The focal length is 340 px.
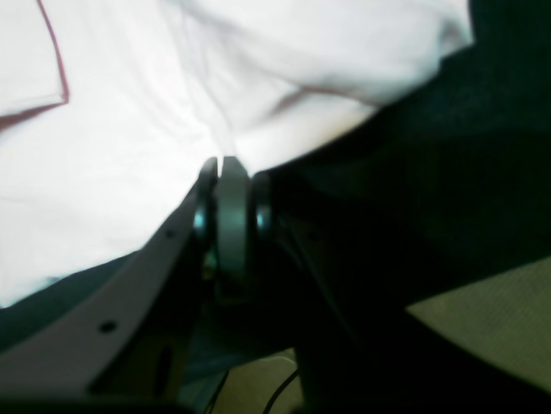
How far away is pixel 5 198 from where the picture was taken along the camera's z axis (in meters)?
0.15

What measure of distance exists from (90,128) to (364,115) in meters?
0.11

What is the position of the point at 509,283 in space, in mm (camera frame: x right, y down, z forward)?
(537, 178, 830)

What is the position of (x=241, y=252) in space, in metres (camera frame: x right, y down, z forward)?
(-0.009, 0.012, 0.088)

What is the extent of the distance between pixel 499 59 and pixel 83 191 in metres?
0.15

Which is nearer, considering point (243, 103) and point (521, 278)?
point (243, 103)

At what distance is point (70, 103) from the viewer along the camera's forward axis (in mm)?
131

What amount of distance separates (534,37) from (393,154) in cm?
4.4

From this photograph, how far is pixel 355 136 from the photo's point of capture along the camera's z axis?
10.3cm

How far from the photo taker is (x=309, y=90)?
0.333 ft

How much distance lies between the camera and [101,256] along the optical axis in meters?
0.14

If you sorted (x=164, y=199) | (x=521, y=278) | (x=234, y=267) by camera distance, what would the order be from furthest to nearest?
1. (x=521, y=278)
2. (x=164, y=199)
3. (x=234, y=267)

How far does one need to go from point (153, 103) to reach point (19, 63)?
0.220 ft

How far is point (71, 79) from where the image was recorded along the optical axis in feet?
0.42

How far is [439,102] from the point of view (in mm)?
101

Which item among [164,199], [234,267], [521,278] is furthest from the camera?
[521,278]

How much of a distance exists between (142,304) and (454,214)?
9.7 centimetres

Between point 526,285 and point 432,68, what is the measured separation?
922 millimetres

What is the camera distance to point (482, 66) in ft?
0.32

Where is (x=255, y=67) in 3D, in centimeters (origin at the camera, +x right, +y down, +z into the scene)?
(-0.7, -4.3, 10.3)

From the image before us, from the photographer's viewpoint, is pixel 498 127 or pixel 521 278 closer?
pixel 498 127

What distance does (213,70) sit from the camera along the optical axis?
4.30 inches

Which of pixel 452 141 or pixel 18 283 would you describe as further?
pixel 18 283
